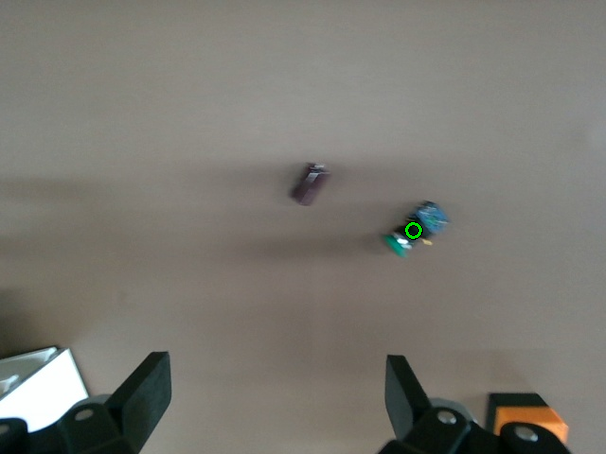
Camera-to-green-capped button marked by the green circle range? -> Approximately 476 mm
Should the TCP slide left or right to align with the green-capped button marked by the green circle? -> Right
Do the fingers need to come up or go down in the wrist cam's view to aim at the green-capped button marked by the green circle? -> Up
